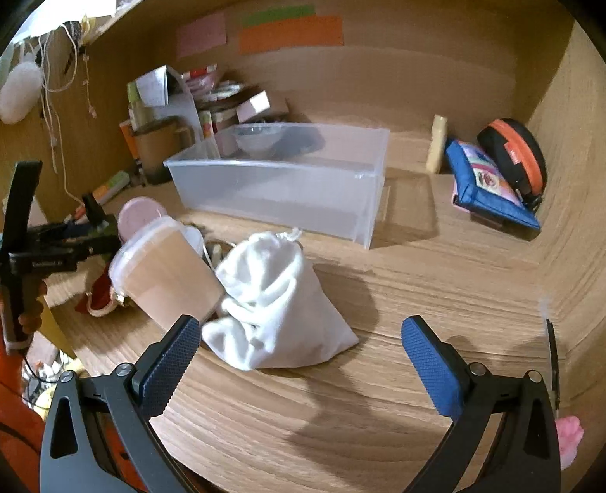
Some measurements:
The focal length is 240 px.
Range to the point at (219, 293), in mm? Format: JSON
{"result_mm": 145}

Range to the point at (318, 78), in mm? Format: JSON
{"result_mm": 360}

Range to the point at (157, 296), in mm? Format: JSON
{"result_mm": 121}

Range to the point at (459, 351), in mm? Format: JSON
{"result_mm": 136}

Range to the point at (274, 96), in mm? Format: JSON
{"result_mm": 375}

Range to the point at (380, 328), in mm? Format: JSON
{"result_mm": 160}

